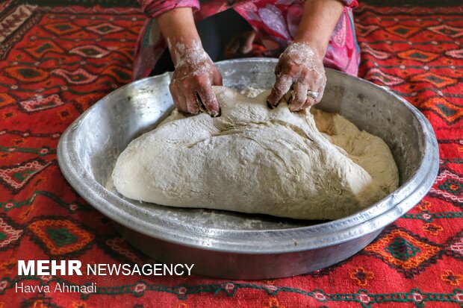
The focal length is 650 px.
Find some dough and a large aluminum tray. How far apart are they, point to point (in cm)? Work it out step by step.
Dough: pixel (258, 162), depth ≈ 111.2 cm
Large aluminum tray: pixel (228, 228), depth ≈ 113.2 cm
Offset across the image ≈ 12.5 cm
Depth offset = 113.2 − 111.2 = 2.0 cm
Total distance = √(offset across the image² + depth offset²) = √(12.5² + 2.0²) = 12.7 cm
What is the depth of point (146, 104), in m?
1.37
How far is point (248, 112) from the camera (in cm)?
119.9
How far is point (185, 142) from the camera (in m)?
1.16
